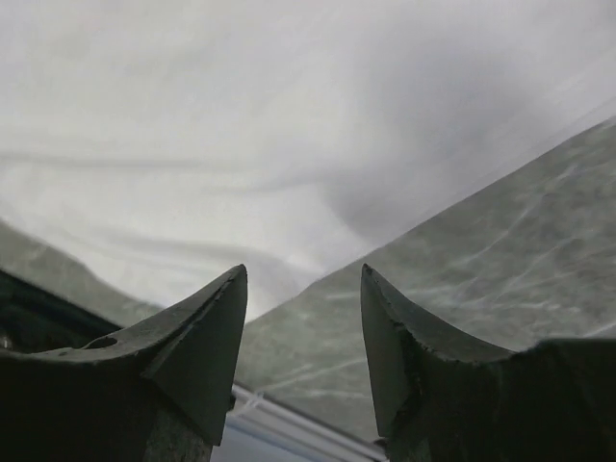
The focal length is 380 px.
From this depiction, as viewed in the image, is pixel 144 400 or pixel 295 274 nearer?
pixel 144 400

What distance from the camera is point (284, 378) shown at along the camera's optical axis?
0.324 metres

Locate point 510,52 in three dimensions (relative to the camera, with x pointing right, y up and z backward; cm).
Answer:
(8.0, 7.2, -15.4)

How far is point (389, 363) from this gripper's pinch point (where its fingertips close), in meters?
0.066

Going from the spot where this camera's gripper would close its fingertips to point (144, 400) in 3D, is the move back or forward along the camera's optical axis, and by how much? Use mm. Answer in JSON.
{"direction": "back", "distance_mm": 87}

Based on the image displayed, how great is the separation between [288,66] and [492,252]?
15.5cm

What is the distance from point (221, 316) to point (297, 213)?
0.110 m

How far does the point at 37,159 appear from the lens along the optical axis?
19.9 cm

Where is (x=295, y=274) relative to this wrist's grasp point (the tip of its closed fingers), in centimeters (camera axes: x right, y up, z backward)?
(-0.7, -1.1, -9.4)

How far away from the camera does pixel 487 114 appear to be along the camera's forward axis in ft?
0.558

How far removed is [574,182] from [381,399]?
0.160m

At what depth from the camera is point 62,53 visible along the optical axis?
0.164 m

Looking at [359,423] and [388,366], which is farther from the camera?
[359,423]

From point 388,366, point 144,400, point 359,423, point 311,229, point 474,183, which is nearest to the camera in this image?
point 144,400

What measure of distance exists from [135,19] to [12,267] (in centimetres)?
20.0

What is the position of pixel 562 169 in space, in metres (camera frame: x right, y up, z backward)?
(0.123, 0.029, -0.186)

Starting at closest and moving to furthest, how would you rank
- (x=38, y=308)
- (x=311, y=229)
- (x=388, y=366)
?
1. (x=388, y=366)
2. (x=311, y=229)
3. (x=38, y=308)

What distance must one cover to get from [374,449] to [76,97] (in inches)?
16.54

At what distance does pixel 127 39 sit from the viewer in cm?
15.9

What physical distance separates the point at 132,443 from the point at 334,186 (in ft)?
0.502

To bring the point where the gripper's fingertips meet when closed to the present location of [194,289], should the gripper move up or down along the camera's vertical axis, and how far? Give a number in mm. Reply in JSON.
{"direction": "down", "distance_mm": 23}

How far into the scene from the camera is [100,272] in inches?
9.94

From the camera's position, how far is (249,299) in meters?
0.261

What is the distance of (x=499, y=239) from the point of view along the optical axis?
215 millimetres

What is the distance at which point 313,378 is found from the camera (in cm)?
32.1

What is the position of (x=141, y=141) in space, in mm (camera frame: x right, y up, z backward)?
(-87, 44, -189)

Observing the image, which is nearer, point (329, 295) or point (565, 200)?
point (565, 200)
